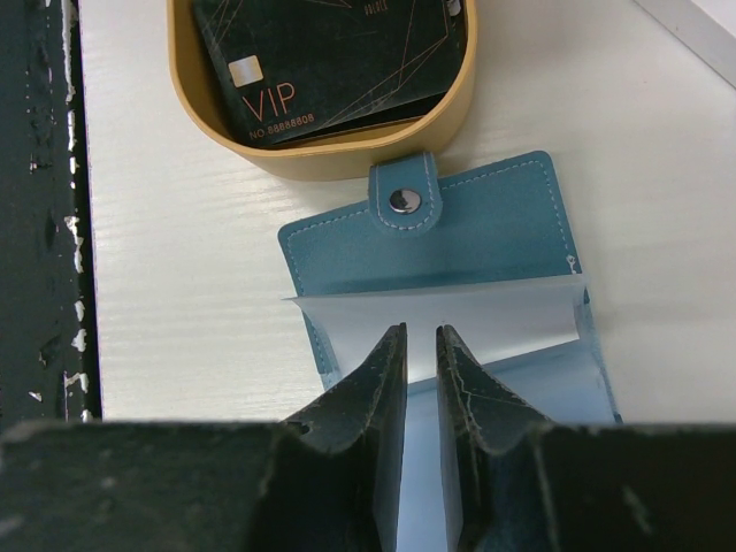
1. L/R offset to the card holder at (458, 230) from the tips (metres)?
Right by 0.014 metres.
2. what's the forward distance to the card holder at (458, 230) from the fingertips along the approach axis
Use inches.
Approximately 1.8 inches.
